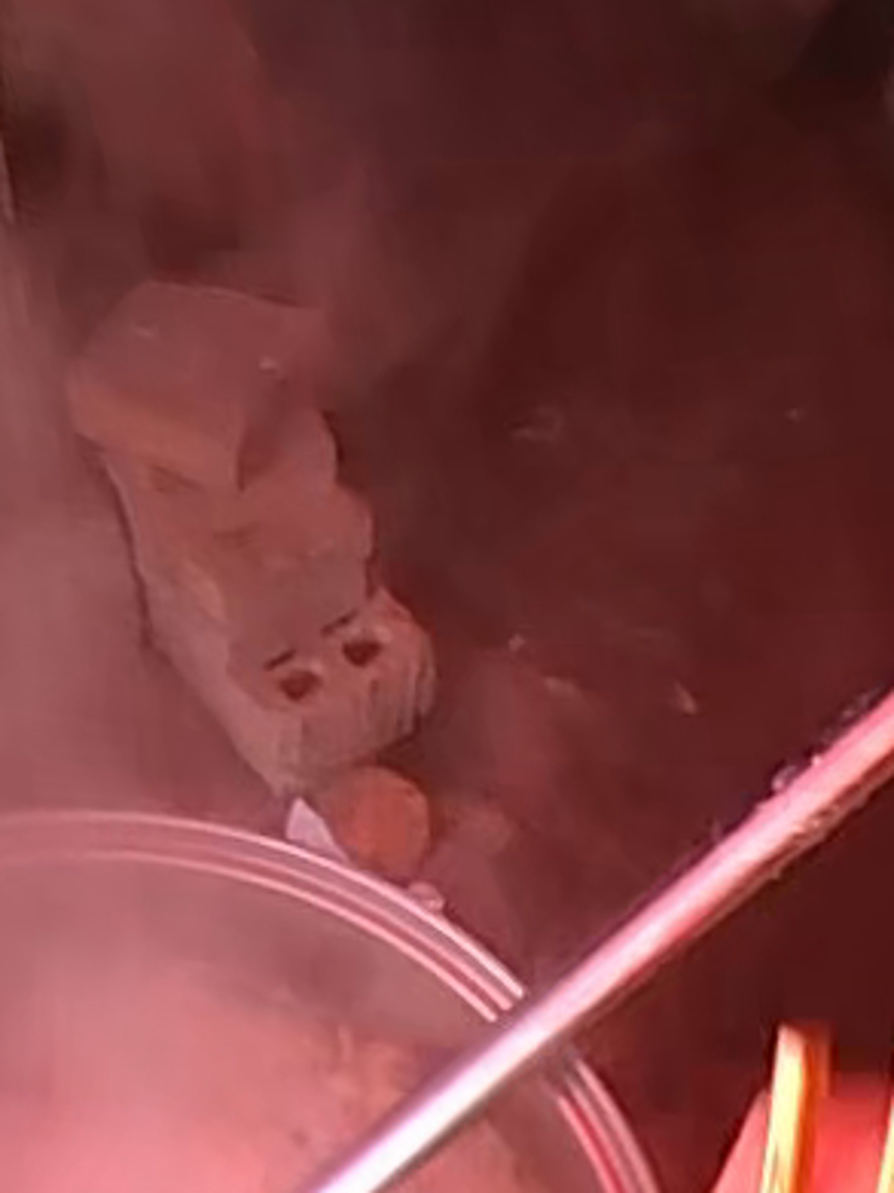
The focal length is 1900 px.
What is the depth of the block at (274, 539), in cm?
109.3
